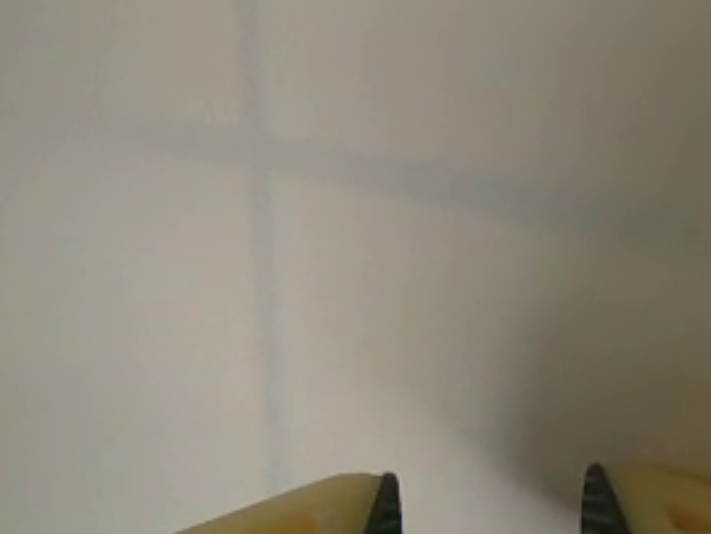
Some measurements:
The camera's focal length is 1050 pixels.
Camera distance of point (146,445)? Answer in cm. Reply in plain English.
15.5 cm from the camera.
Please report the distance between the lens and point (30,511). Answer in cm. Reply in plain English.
Roughly 18.9 cm from the viewpoint.
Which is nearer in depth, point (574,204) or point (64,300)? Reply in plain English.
Point (574,204) is in front.
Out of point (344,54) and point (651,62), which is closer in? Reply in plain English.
Point (651,62) is closer to the camera.
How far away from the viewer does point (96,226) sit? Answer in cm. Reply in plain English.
Its depth is about 15.0 cm.
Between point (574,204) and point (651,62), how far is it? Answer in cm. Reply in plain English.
Roughly 1.5 cm.
